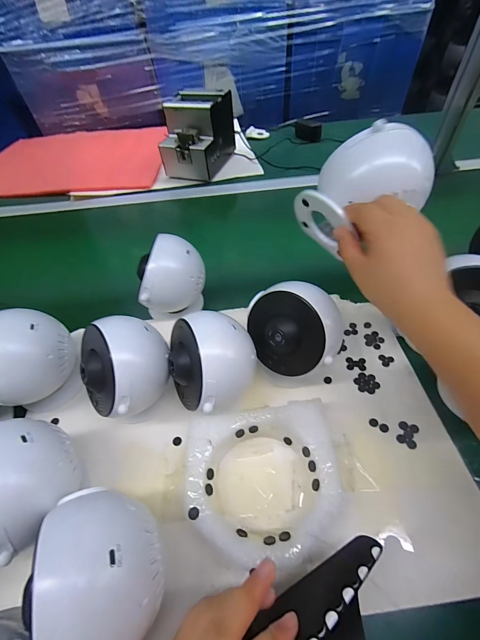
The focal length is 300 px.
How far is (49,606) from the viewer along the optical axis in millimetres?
174

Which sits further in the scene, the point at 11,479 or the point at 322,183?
the point at 322,183

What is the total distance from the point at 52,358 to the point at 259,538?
10.89 inches

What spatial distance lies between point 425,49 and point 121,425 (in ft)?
5.107

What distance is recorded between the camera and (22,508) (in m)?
0.229

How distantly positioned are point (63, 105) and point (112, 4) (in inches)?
11.89

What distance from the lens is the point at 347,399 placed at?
36.4 cm

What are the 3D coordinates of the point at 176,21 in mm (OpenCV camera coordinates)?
(-175, -823, 816)

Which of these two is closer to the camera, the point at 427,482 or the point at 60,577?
the point at 60,577

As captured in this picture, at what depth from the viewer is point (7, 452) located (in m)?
0.233

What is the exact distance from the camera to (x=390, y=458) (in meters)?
0.319

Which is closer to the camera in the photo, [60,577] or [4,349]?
[60,577]

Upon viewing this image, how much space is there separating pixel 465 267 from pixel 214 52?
97.3 cm

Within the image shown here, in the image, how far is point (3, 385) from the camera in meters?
0.300

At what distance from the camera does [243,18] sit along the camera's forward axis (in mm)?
815

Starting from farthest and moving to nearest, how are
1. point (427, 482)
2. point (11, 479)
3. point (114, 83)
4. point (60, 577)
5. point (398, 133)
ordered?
point (114, 83) > point (427, 482) > point (398, 133) > point (11, 479) > point (60, 577)

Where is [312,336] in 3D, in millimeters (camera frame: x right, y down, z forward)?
(76, 18, 309)

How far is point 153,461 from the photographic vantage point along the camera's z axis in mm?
330

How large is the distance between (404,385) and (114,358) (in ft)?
1.106

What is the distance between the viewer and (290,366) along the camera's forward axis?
32.9 centimetres

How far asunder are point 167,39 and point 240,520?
1155 millimetres

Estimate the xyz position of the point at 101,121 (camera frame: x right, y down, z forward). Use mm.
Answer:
(-451, -645, 965)

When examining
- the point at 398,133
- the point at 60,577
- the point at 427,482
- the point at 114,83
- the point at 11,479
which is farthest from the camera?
the point at 114,83
